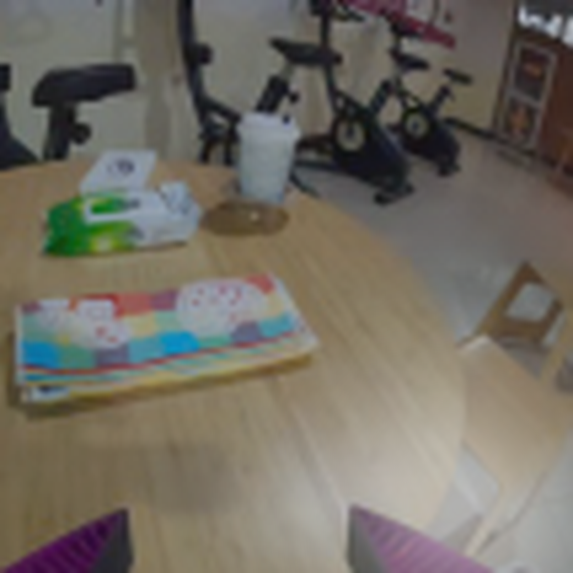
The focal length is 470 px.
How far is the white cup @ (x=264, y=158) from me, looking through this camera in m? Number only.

0.65

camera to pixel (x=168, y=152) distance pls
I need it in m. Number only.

2.81

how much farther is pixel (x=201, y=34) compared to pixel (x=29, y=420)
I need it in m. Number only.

2.21

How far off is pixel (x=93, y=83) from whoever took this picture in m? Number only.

1.05

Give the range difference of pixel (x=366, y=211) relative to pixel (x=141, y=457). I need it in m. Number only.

2.87

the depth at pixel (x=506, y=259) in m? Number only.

2.99

